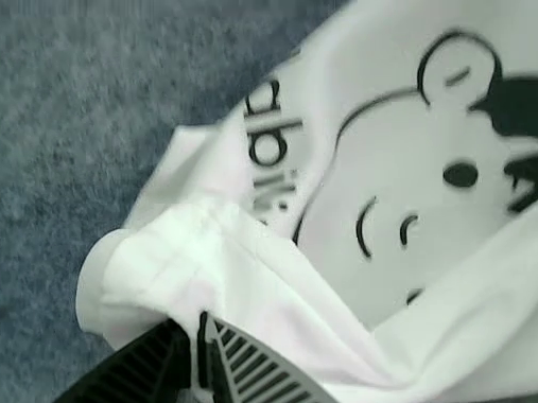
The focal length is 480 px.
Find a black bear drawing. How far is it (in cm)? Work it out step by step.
Position in the image: (461, 175)
Endpoints: (378, 95), (492, 235)
Size in the image = √((492 - 378)² + (235 - 95)²) = 181 px
Real size ≈ 6.3 cm
Distance = focal length × real size / size in the image = 480 × 6.3 / 181 = 16.7 cm
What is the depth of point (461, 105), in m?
0.172
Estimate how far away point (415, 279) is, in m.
0.166
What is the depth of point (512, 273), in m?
0.154
